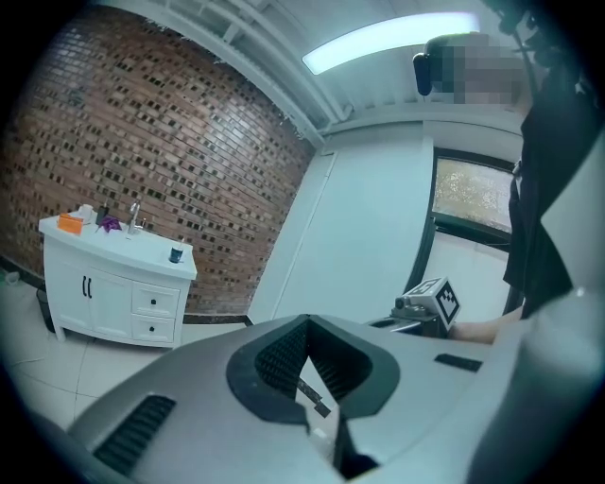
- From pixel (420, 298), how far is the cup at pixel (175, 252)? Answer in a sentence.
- The distance separating pixel (420, 298) and the cup at pixel (175, 252) is roughly 1132 mm.
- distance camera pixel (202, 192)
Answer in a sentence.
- The range from the camera to pixel (202, 192) is 1025 mm.
